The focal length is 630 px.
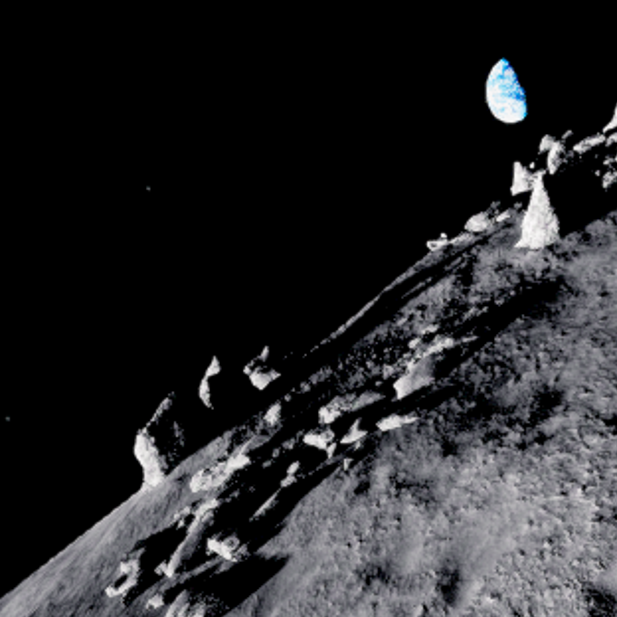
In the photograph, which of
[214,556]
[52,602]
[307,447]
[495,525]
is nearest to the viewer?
[495,525]

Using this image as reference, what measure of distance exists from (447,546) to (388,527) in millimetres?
1897

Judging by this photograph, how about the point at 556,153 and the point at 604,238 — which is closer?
the point at 604,238

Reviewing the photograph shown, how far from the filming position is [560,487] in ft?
23.3

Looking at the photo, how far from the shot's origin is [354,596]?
8345mm

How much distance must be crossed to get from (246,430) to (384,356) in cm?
535

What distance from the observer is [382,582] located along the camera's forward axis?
26.8 ft

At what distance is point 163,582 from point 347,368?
885cm

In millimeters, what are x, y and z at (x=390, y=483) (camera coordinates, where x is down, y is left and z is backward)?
(3159, -1470, -10960)

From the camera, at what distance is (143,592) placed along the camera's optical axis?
1452 centimetres

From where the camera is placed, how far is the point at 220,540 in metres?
13.3

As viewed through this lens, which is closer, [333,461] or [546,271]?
[333,461]

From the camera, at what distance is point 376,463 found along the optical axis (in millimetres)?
12229

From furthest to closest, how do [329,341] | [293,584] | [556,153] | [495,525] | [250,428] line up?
1. [556,153]
2. [329,341]
3. [250,428]
4. [293,584]
5. [495,525]

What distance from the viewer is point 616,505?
599 cm

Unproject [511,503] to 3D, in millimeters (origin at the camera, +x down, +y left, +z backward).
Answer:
(2531, -2618, -7627)

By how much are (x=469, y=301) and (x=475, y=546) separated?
1269 centimetres

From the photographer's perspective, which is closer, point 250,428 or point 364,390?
point 364,390

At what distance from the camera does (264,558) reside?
11.8 m

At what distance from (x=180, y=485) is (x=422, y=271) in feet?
41.7

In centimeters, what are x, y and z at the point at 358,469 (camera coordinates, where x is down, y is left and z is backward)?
(331, -104, -1259)

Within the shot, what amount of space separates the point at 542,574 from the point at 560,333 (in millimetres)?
7620

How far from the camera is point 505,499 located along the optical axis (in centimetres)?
784
